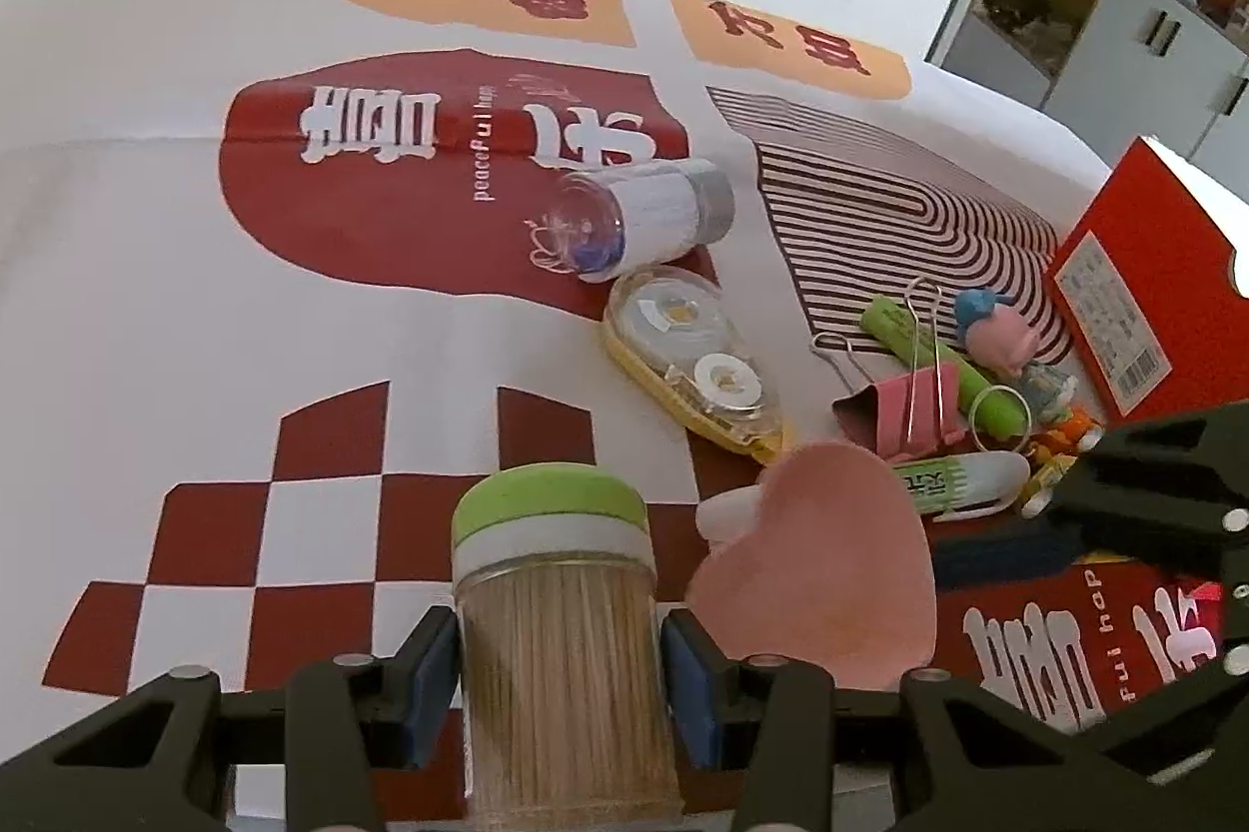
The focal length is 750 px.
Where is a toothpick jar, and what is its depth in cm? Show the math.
Pixel: (558, 608)
Edge pixels: (463, 654), (657, 638)
Size in the image = sqrt((657 - 463)^2 + (654 - 638)^2) = 195 px
True size: about 3.7 cm
Distance from the camera = focal length * true size / size in the image = 750 * 3.7 / 195 = 14.2 cm
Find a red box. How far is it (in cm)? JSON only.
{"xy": [1168, 289], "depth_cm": 26.2}
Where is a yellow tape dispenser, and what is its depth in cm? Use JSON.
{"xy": [692, 361], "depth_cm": 24.8}
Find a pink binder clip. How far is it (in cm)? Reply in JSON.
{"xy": [906, 405], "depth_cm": 24.5}
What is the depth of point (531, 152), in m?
0.321
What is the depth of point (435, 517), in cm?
19.9
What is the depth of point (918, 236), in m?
0.352
